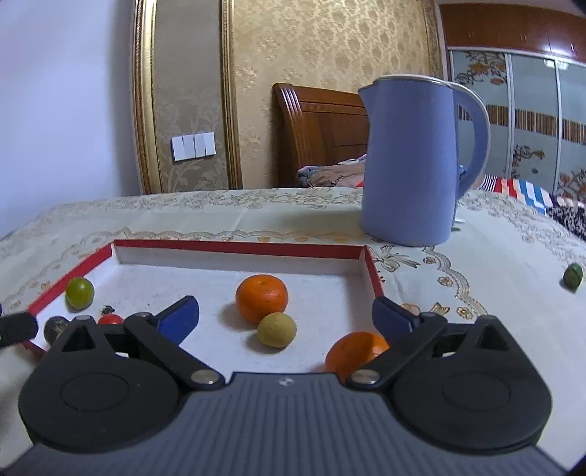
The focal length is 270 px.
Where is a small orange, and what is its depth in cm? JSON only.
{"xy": [261, 294], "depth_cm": 21.0}
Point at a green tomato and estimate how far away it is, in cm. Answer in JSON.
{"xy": [80, 290], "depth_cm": 22.0}
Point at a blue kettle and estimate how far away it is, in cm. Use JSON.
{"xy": [414, 187], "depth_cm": 32.7}
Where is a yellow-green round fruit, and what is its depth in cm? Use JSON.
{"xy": [277, 329], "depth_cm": 18.8}
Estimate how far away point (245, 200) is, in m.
0.562
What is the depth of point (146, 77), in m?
0.751
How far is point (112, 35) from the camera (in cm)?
67.0
